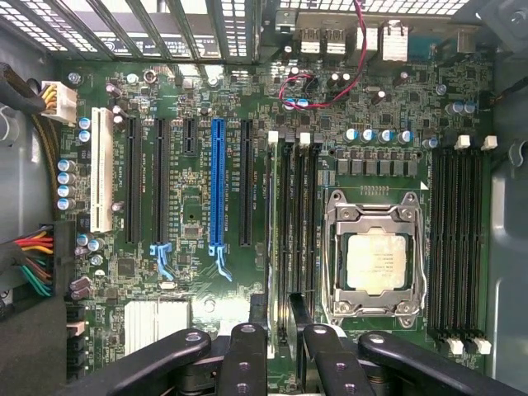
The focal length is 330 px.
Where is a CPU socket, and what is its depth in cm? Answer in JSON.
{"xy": [373, 242], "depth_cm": 23.6}
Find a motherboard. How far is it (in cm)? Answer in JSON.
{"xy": [215, 194], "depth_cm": 23.3}
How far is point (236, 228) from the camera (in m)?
0.239
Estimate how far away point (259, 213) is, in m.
0.239
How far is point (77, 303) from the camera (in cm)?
23.6
